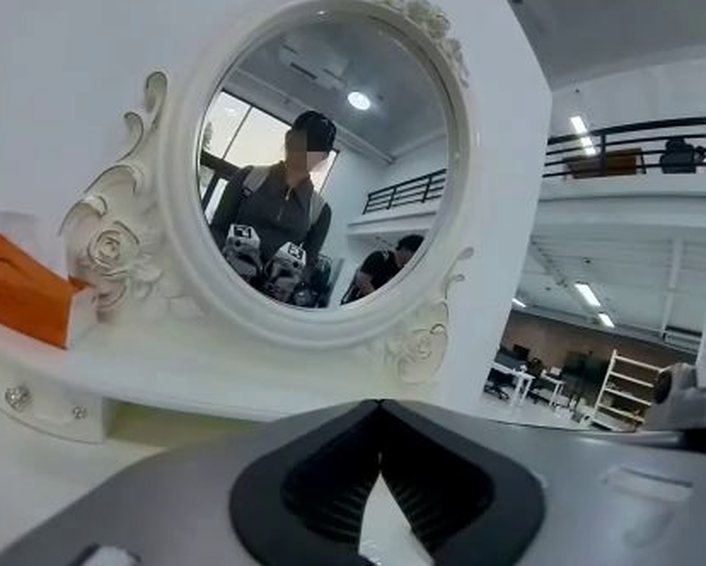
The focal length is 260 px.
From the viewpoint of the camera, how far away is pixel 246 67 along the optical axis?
339 mm

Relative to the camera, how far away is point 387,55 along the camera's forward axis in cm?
41.2

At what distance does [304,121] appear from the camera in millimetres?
412

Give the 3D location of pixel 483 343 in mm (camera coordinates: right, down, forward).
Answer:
(350, 166, 633)

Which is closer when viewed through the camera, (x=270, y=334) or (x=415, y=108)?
(x=270, y=334)

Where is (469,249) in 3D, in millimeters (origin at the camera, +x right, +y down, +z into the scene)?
(255, -74, 526)

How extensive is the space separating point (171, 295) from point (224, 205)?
5.71 inches

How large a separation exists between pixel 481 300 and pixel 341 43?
25.56 inches

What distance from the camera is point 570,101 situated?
2348mm

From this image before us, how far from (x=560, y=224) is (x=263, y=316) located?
10.271 ft

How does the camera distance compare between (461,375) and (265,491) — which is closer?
(265,491)

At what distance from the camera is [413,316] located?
18.48 inches

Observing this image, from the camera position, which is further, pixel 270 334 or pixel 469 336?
pixel 469 336

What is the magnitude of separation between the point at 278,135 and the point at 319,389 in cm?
43.5

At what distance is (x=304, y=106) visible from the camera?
40.5 centimetres

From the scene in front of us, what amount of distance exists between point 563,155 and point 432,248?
3.532 meters

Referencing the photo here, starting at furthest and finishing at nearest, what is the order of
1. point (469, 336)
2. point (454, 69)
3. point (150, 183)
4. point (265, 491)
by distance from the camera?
point (469, 336), point (454, 69), point (150, 183), point (265, 491)

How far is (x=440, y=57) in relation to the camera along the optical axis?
0.409 m

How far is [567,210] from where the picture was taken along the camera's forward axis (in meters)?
2.170

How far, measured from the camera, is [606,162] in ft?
6.441

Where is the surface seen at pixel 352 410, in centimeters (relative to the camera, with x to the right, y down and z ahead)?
(-0.1, 5.1, 9.7)

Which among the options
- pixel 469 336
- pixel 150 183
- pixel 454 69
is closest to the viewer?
pixel 150 183

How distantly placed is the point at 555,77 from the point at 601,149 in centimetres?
135.5
